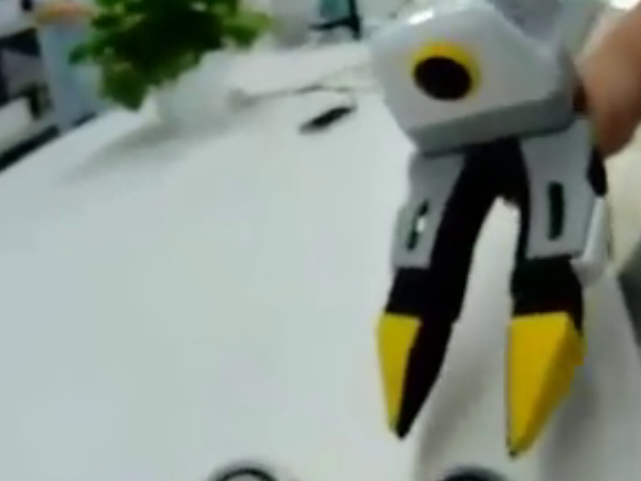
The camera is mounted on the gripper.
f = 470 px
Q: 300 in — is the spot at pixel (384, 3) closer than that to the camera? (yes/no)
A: yes
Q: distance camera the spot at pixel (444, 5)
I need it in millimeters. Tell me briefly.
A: The camera is separated from the spot at pixel (444, 5) by 160 mm.
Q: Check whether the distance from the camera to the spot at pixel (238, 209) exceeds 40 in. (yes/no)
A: no
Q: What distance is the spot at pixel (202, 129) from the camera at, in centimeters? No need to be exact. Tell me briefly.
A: The camera is separated from the spot at pixel (202, 129) by 80 cm.
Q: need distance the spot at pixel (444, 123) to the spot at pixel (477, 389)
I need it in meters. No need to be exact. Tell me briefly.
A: The spot at pixel (444, 123) and the spot at pixel (477, 389) are 0.13 m apart.
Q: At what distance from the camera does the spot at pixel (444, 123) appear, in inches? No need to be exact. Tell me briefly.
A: Looking through the camera, the spot at pixel (444, 123) is about 8 in away.
